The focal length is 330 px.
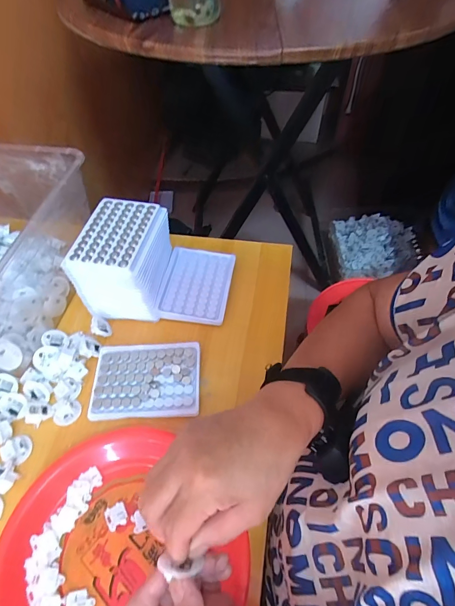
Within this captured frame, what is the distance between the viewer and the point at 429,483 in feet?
0.559

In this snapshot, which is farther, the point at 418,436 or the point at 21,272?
the point at 21,272

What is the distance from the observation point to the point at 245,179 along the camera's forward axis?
4.724 ft

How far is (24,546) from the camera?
30.3 centimetres

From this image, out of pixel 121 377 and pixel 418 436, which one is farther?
pixel 121 377

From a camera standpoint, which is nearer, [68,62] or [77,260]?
[77,260]

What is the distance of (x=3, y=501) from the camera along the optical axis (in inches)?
13.18

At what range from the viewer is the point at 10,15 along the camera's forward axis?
0.893 metres

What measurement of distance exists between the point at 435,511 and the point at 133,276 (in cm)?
35.4

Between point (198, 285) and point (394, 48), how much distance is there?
16.04 inches

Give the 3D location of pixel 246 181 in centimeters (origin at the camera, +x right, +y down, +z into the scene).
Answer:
(7.9, -49.8, 144.8)

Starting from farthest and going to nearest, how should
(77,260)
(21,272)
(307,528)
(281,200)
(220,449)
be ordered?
(281,200) > (21,272) > (77,260) > (307,528) > (220,449)

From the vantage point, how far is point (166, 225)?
485mm

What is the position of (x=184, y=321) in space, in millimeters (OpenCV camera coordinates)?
(-59, 28, 464)

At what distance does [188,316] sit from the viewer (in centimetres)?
45.7

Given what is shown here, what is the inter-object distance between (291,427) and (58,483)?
0.263 metres

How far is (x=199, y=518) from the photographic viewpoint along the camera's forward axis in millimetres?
205

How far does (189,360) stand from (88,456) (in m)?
0.155

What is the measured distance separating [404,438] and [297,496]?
0.418 feet

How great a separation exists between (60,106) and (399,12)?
0.995 metres

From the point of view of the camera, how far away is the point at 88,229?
438 millimetres

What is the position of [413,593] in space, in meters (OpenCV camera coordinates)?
(0.096, 0.150, 0.157)

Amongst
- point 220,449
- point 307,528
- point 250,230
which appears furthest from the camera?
point 250,230
